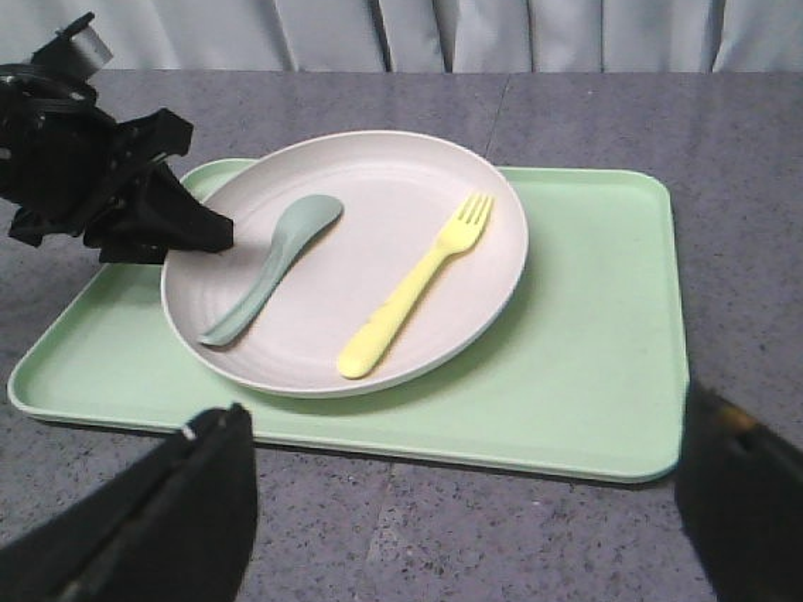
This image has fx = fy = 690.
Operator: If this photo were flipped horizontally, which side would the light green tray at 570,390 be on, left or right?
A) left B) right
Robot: A) left
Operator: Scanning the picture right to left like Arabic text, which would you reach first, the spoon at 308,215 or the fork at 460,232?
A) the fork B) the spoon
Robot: A) the fork
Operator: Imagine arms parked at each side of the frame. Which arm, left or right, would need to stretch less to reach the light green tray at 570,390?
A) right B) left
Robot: A) right
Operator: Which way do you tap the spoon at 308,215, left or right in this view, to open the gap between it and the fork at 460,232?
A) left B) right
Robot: A) left
